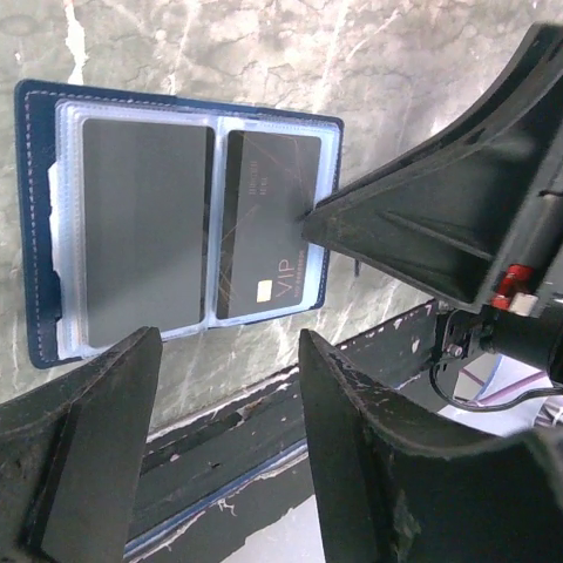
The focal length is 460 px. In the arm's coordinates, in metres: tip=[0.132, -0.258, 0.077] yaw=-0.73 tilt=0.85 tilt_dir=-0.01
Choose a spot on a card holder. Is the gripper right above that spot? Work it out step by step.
Card holder: pixel (165, 204)
Where the gripper would land: (157, 291)
Gap right in the image ~ 0.006 m
Gap up in the image ~ 0.037 m
Image right, in the arm's axes = (cos(yaw), sin(yaw)) = (cos(-0.73), sin(-0.73)) = (0.745, -0.667)
Image up, in the arm's axes = (-sin(yaw), cos(yaw)) = (0.667, 0.745)
Move = gap right * image right + gap up * image up = 0.006 * (0.745, -0.667) + 0.037 * (0.667, 0.745) = (0.029, 0.024) m
Goal = tip + move = (0.132, -0.258) + (0.029, 0.024) = (0.161, -0.234) m
Distance to move = sqrt(0.029**2 + 0.024**2) = 0.038 m
Lined up (within 0.02 m)? 0.038 >= 0.02, so no
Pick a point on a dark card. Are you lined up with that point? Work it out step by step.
Dark card: pixel (272, 167)
Where the gripper would land: (157, 291)
Gap right in the image ~ 0.059 m
Gap up in the image ~ 0.048 m
Image right, in the arm's axes = (cos(yaw), sin(yaw)) = (cos(-0.73), sin(-0.73)) = (0.745, -0.667)
Image up, in the arm's axes = (-sin(yaw), cos(yaw)) = (0.667, 0.745)
Move = gap right * image right + gap up * image up = 0.059 * (0.745, -0.667) + 0.048 * (0.667, 0.745) = (0.076, -0.004) m
Goal = tip + move = (0.132, -0.258) + (0.076, -0.004) = (0.208, -0.262) m
Distance to move = sqrt(0.076**2 + (-0.004)**2) = 0.076 m
Lined up (within 0.02 m)? 0.076 >= 0.02, so no
